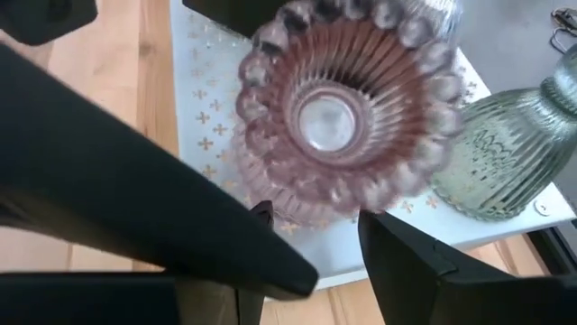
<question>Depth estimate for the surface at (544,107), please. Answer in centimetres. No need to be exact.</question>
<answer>12 centimeters.</answer>
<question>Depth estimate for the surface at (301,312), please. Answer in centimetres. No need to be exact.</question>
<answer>24 centimeters.</answer>
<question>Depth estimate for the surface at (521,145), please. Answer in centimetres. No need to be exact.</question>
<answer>13 centimeters.</answer>
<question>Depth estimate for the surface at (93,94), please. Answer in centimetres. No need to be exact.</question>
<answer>30 centimeters.</answer>
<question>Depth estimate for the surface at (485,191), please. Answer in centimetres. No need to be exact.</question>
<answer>15 centimeters.</answer>
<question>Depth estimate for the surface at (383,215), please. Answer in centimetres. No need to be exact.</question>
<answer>9 centimeters.</answer>
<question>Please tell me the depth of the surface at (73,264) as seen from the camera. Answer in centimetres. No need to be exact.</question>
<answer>22 centimeters.</answer>
